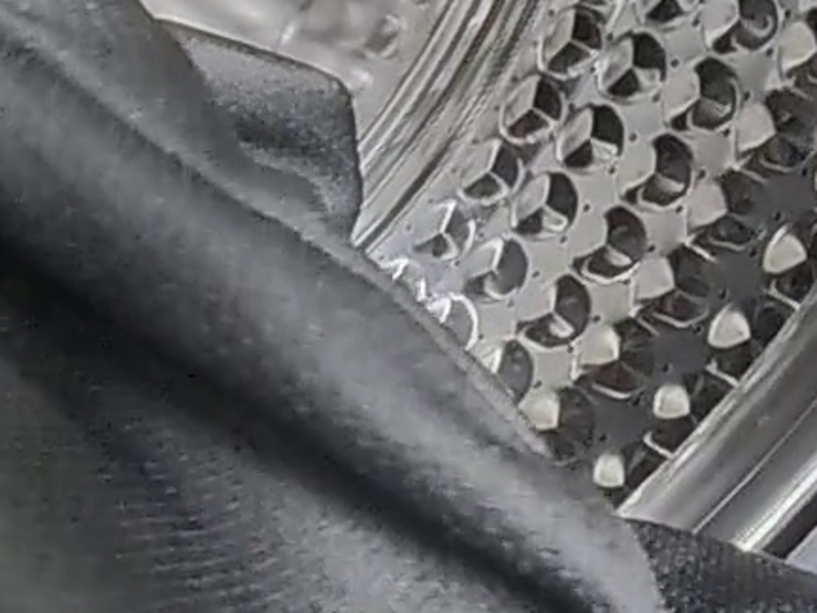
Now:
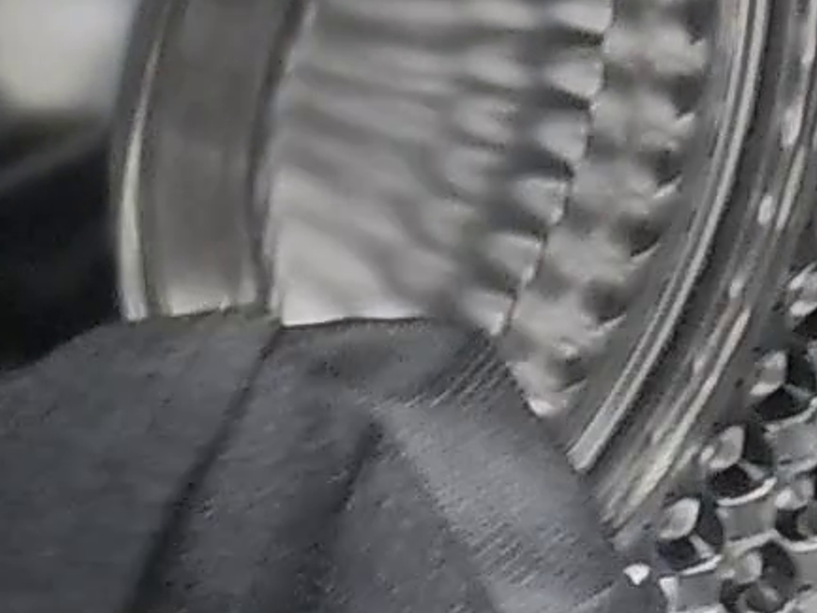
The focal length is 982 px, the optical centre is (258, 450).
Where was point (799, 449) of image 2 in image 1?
[582, 95]
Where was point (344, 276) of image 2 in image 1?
out of view
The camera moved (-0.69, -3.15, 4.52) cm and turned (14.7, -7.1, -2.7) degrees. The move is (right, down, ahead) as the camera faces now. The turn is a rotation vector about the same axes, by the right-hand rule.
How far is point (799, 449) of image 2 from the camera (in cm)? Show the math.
Same point in image 1: (582, 95)
Lens distortion: too large to triangulate
Depth ≈ 26.1 cm
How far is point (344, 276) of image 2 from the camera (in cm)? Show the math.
Same point in image 1: out of view, so can't triangulate
Depth ≈ 23.2 cm
